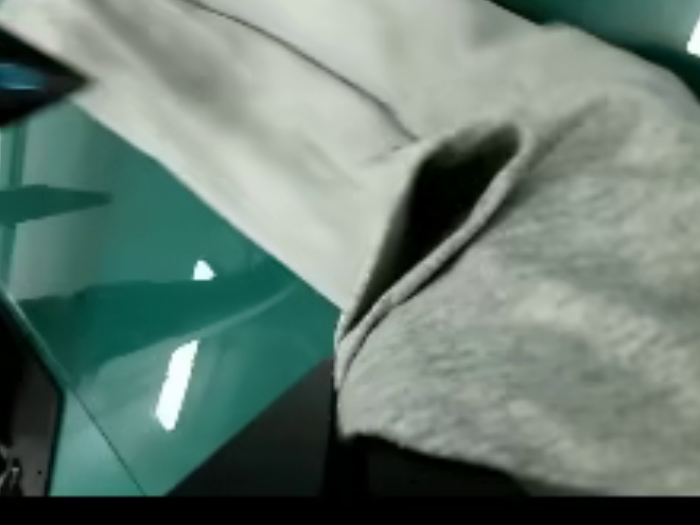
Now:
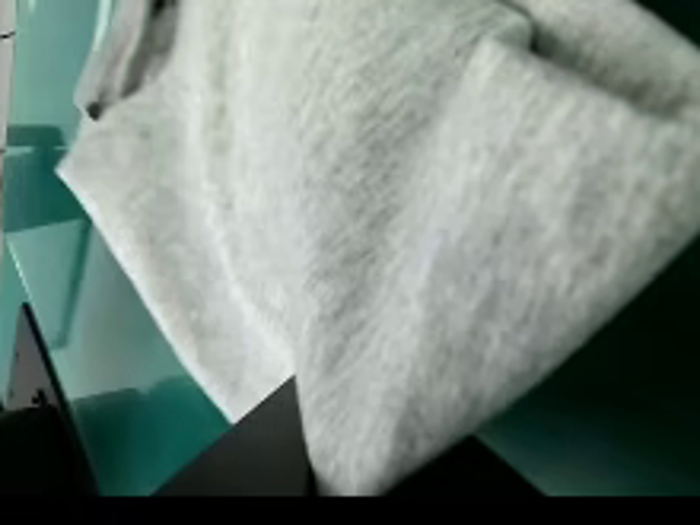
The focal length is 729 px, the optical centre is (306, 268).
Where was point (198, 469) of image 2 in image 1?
on the gripper
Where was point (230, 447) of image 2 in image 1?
on the gripper
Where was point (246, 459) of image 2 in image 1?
on the gripper
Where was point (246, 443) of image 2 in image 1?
on the gripper
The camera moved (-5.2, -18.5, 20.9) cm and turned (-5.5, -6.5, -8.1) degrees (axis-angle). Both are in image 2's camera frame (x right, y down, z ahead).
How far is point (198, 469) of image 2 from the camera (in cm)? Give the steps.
Same point in image 1: it moves with the camera, so can't triangulate
Estimated depth ≈ 11.0 cm
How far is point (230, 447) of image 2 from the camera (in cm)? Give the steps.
Same point in image 1: it moves with the camera, so can't triangulate
Estimated depth ≈ 11.7 cm
